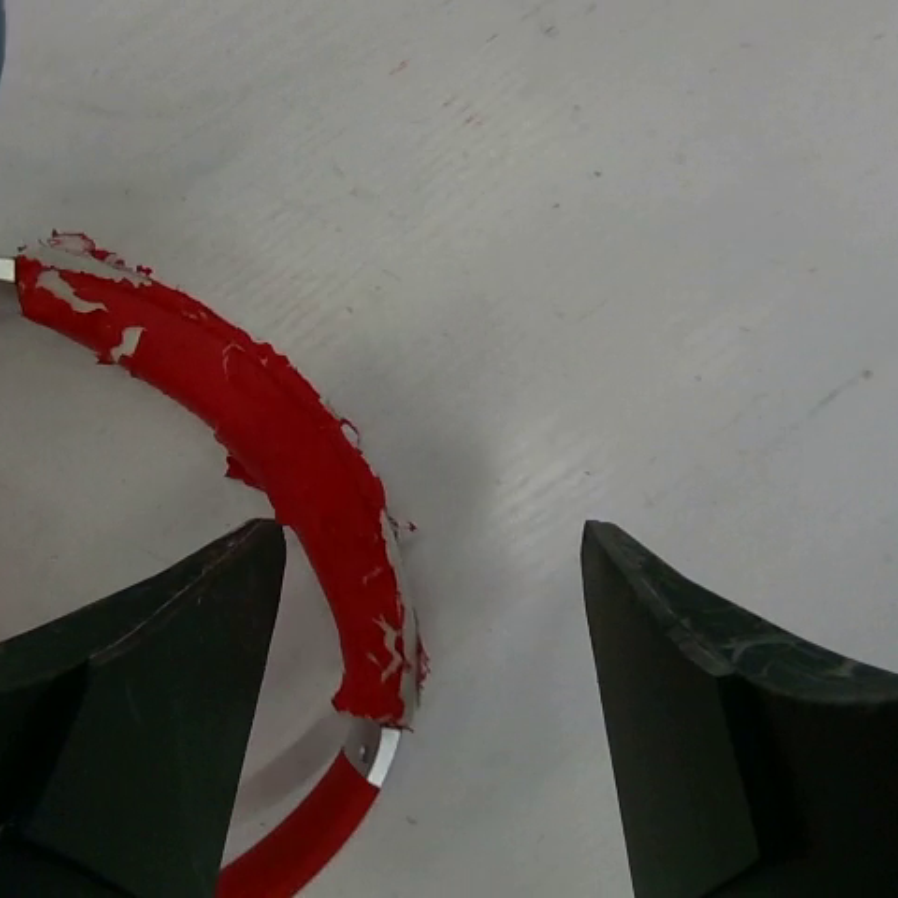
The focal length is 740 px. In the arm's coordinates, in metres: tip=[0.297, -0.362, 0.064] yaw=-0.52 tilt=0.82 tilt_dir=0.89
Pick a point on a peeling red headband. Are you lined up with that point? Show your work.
Peeling red headband: pixel (272, 420)
Where the gripper would land, going straight down: (406, 504)
Gap right in the image ≈ -0.032 m
Gap up in the image ≈ 0.024 m
Image right, in the arm's axes = (cos(yaw), sin(yaw)) = (cos(-0.52), sin(-0.52)) = (0.868, -0.497)
Image up, in the arm's axes = (-sin(yaw), cos(yaw)) = (0.497, 0.868)
Move = gap right · image right + gap up · image up = -0.032 · (0.868, -0.497) + 0.024 · (0.497, 0.868) = (-0.016, 0.037) m
Target = tip + move = (0.297, -0.362) + (-0.016, 0.037) = (0.281, -0.325) m
Length of the move = √((-0.016)² + 0.037²) = 0.040 m
Lined up (within 0.02 m)? 0.040 ≥ 0.02, so no
